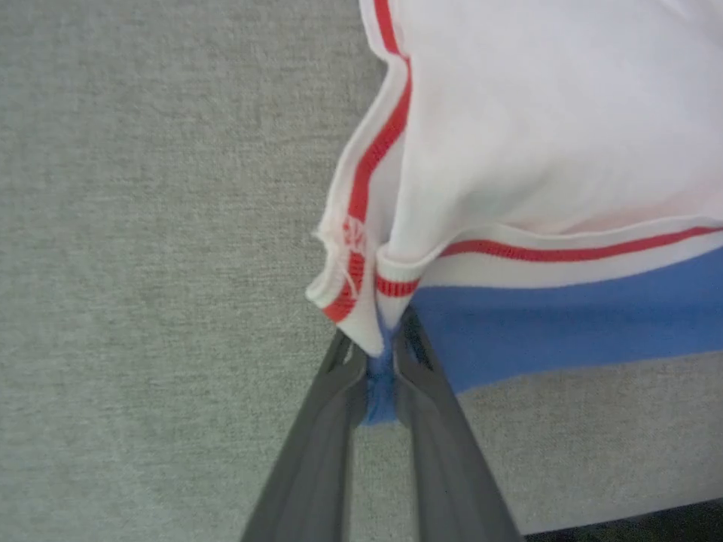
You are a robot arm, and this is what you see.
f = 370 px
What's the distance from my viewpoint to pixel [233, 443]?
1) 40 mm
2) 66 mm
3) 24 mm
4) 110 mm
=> 4
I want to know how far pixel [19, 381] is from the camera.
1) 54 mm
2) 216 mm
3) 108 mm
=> 3
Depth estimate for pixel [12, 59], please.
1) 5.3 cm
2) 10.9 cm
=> 2
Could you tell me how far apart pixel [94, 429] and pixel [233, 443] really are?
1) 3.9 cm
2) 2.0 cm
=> 1
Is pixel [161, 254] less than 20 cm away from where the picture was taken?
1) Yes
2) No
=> 1
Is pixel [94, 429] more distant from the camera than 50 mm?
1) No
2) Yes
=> 2
